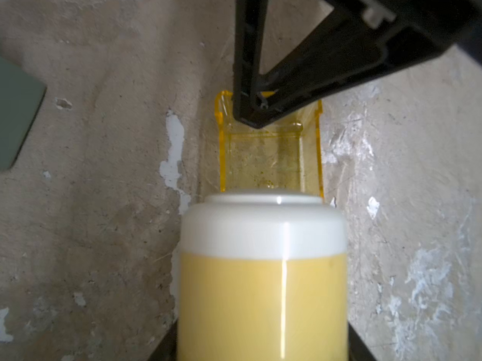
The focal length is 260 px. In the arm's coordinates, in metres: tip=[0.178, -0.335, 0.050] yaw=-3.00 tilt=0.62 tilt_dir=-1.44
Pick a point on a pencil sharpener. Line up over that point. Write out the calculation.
Pencil sharpener: pixel (263, 291)
Spot straight below the gripper: (264, 292)
Gap right in the picture ≈ 0.000 m
Gap up in the picture ≈ 0.022 m
Picture right, in the arm's axes = (cos(yaw), sin(yaw)) = (cos(-3.00), sin(-3.00)) = (-0.990, -0.141)
Picture up, in the arm's axes = (-sin(yaw), cos(yaw)) = (0.141, -0.990)
Move = gap right · picture right + gap up · picture up = 0.000 · (-0.990, -0.141) + 0.022 · (0.141, -0.990) = (0.003, -0.022) m
New position = tip + move = (0.178, -0.335) + (0.003, -0.022) = (0.181, -0.357) m
Length of the move = √(0.003² + (-0.022)²) = 0.022 m
Lined up to begin with (within 0.02 m)? 0.022 ≥ 0.02, so no
